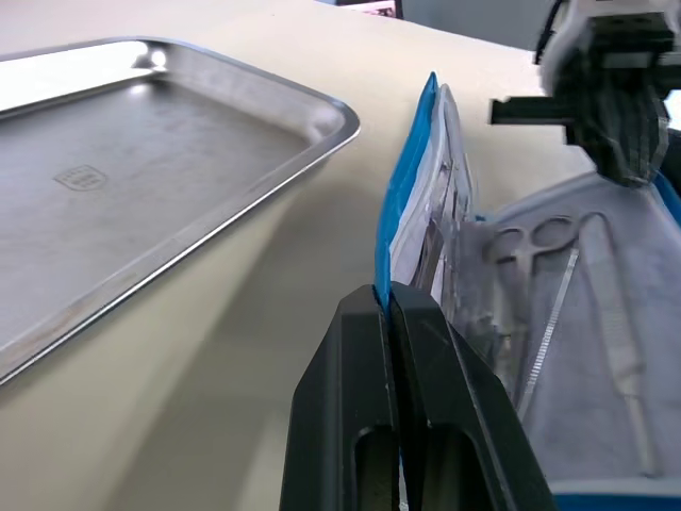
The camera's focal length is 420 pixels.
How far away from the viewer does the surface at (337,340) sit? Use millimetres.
71 mm, roughly.
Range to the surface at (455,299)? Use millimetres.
It's roughly 173 mm from the lens.
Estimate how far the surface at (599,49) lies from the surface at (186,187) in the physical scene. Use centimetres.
About 21.3 cm apart.
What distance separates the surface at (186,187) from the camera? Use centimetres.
Roughly 22.5 cm.
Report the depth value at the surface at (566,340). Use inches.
Roughly 5.7 in.
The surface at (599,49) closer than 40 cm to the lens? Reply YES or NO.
YES.
